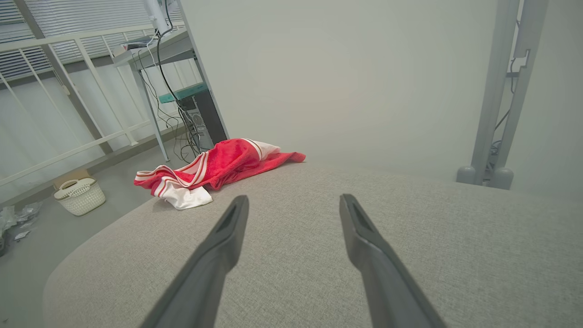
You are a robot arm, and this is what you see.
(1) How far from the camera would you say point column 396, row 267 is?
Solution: 67 mm
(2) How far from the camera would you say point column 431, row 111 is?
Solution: 548 mm
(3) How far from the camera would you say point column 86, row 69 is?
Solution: 1903 mm
